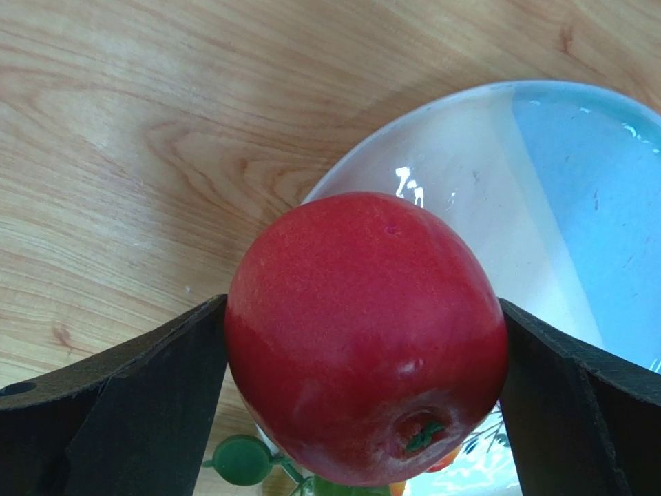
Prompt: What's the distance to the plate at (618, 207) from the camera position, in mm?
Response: 173

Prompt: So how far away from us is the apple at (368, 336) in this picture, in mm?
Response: 95

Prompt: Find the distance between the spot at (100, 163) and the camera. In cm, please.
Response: 14.5

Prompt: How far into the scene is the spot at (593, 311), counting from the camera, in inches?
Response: 7.5

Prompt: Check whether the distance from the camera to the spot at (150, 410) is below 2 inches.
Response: no

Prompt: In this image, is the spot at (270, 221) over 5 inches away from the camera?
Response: yes

